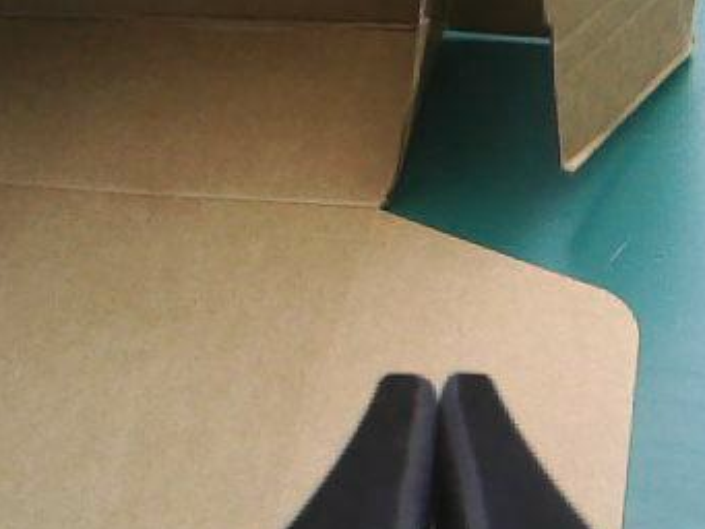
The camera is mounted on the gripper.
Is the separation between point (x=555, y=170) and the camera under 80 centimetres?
Yes.
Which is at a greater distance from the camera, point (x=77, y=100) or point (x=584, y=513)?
point (x=77, y=100)
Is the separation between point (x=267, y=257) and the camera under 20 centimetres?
No.
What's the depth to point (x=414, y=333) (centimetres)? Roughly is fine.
33
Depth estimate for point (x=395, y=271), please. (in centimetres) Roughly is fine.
34
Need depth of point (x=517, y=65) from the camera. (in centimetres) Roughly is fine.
40
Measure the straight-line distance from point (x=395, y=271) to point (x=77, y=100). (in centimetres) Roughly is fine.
17
